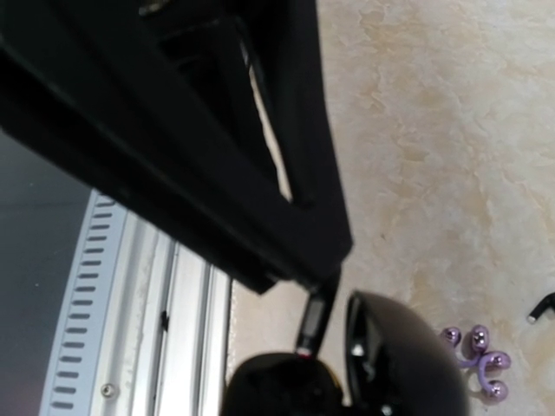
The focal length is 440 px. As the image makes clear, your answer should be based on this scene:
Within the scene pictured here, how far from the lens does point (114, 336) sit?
29.2 cm

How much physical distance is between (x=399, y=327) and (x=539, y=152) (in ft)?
1.051

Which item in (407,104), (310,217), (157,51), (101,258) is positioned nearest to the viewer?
(157,51)

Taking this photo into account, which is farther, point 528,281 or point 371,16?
point 371,16

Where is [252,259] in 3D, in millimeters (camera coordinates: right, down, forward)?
(-5, 12, 101)

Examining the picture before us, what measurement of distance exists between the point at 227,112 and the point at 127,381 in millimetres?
230

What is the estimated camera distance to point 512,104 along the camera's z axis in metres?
0.364

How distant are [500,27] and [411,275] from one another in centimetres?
31.8

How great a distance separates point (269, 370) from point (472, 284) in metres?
0.233

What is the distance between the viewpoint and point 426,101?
37.8 centimetres

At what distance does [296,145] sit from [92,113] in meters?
0.041

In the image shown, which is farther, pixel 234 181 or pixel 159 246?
pixel 159 246

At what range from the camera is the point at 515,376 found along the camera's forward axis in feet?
0.799

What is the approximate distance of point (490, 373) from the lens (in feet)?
0.812

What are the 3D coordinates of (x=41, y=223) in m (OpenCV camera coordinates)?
(-0.201, 0.013, 0.357)

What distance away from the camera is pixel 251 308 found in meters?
0.294

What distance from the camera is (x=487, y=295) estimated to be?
275 mm

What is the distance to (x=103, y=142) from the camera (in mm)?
89

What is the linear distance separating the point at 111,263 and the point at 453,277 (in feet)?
0.816

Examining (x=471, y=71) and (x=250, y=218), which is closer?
(x=250, y=218)

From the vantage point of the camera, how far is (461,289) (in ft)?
0.918

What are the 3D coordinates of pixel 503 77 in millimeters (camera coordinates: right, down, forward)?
(220, -125, 385)

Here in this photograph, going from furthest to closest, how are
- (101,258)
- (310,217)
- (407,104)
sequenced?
(407,104)
(101,258)
(310,217)
